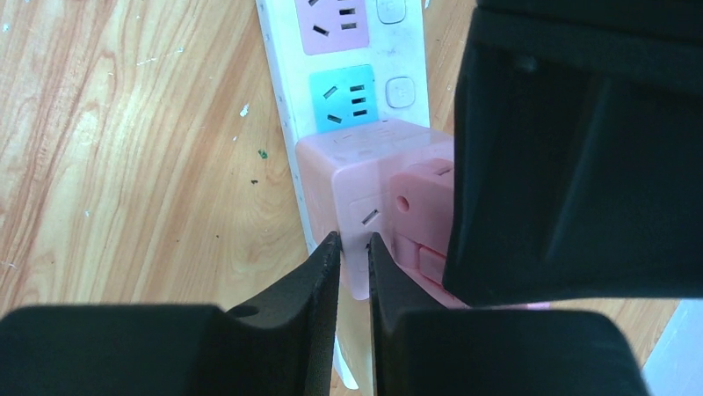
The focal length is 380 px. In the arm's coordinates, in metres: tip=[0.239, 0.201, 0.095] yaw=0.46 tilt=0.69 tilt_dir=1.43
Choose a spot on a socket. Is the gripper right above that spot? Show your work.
Socket: at (343, 87)
Going straight down, the gripper lands at: (305, 189)
Gap right in the picture ≈ 0.018 m
Gap up in the picture ≈ 0.055 m
Picture right, in the arm's axes = (cos(yaw), sin(yaw)) = (cos(0.46), sin(0.46)) = (0.896, 0.444)
Picture up, in the arm's axes = (-sin(yaw), cos(yaw)) = (-0.444, 0.896)
Move = gap right × picture right + gap up × picture up = 0.018 × (0.896, 0.444) + 0.055 × (-0.444, 0.896) = (-0.008, 0.057) m
Target = tip + move = (0.239, 0.201) + (-0.008, 0.057) = (0.231, 0.258) m
Distance to move = √((-0.008)² + 0.057²) = 0.058 m
Lined up (within 0.02 m)? 0.058 ≥ 0.02, so no
